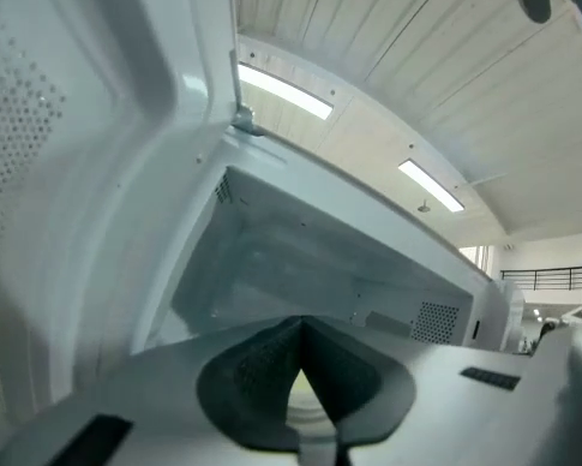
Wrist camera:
[request] Now determine: the point at x=348, y=154 or the point at x=375, y=101, which is farther from the camera?
1) the point at x=375, y=101
2) the point at x=348, y=154
[reply] 2) the point at x=348, y=154
[request] What's the length of the vector from the point at x=357, y=88 to the point at x=348, y=154?
1) 4.36 meters
2) 0.59 meters
3) 2.24 meters
4) 1.15 meters
[reply] 4) 1.15 meters
[request] Give the depth of the point at x=417, y=136 relative to the camera.
1) 1.40 meters
2) 0.71 meters
[reply] 1) 1.40 meters
[request] depth from camera for the point at x=407, y=184
1) 4.94 meters
2) 10.27 meters
3) 2.37 meters
4) 1.14 meters
[reply] 3) 2.37 meters
[request] Tell me how far into the scene the point at x=373, y=93 sits, measured from the camera.
1) 0.67 meters
2) 1.30 meters
[reply] 2) 1.30 meters
[request] Checking: how far is the point at x=357, y=88 from my camera right now?
1) 1.91 meters
2) 4.40 meters
3) 2.90 meters
4) 1.26 meters
[reply] 4) 1.26 meters
[request] How far does the point at x=258, y=299 lie from the point of view of this shot?
1) 0.20 meters
2) 0.33 meters
[reply] 2) 0.33 meters
